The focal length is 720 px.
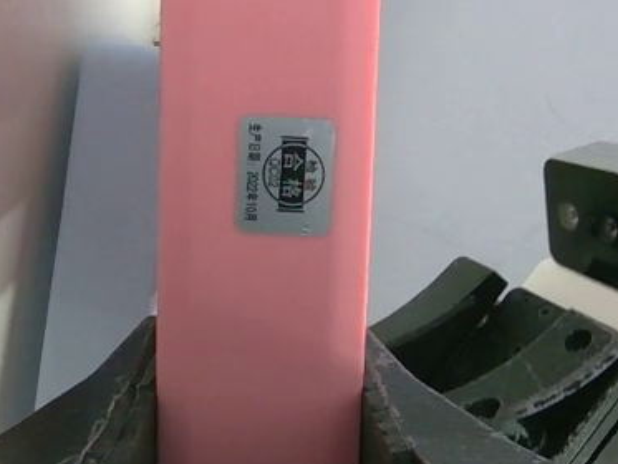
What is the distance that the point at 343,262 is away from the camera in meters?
0.098

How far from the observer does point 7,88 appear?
6.21 inches

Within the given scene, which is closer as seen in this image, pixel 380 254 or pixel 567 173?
pixel 567 173

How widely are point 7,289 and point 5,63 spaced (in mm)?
57

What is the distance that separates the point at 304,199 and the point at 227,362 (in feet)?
0.082

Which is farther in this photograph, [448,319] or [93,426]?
[448,319]

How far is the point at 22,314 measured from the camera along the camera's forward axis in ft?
0.617

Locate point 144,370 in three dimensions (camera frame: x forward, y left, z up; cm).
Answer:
(10.8, 2.5, -2.1)

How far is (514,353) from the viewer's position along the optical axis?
23.4 cm

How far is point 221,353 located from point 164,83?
3.7 cm

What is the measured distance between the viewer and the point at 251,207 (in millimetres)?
96

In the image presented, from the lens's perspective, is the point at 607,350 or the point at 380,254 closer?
the point at 607,350

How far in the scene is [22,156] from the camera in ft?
0.560

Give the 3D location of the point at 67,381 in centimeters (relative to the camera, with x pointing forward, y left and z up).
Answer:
(21.8, 7.5, -4.6)

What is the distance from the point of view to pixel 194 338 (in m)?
0.099

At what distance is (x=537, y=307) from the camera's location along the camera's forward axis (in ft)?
0.789

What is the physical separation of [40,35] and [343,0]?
0.101 m

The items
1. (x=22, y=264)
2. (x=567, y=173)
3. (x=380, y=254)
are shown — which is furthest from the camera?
(x=380, y=254)

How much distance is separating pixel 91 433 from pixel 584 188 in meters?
0.203

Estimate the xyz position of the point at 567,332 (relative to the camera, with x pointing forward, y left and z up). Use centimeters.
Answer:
(21.7, -7.6, -3.0)

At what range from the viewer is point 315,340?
100 mm

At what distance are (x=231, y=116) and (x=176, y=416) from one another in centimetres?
4.2

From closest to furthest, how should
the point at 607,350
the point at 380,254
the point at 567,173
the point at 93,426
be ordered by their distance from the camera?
the point at 93,426
the point at 607,350
the point at 567,173
the point at 380,254
